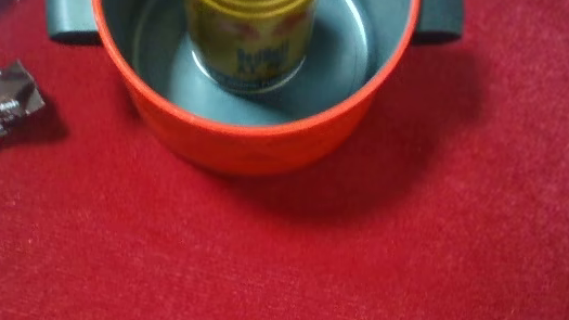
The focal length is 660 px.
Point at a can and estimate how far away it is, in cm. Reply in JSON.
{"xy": [249, 32], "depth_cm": 29.4}
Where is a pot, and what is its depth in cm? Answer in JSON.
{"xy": [241, 142], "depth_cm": 28.8}
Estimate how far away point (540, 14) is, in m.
0.367
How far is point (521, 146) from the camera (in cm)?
35.1
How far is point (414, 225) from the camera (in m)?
0.341
